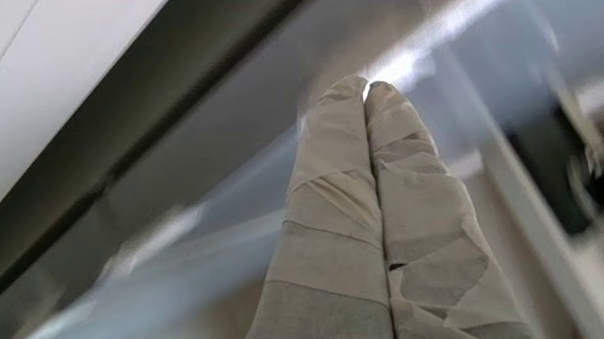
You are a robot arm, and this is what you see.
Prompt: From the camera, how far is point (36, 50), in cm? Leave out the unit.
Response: 29.2

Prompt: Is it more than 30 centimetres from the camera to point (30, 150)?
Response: yes

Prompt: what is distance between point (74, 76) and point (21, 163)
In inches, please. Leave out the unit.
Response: 3.8

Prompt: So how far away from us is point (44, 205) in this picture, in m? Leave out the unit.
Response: 0.443

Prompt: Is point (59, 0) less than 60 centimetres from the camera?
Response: yes

